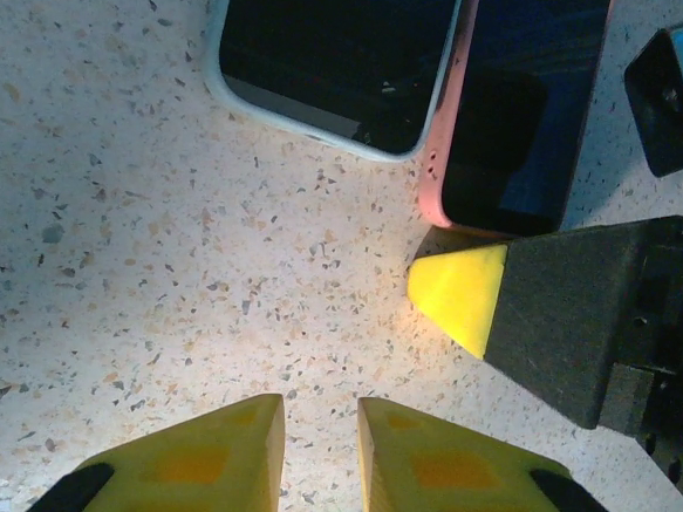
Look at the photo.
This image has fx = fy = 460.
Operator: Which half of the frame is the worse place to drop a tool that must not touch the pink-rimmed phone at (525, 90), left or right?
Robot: right
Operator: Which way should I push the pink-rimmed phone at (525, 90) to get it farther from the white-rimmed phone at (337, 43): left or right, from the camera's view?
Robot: right
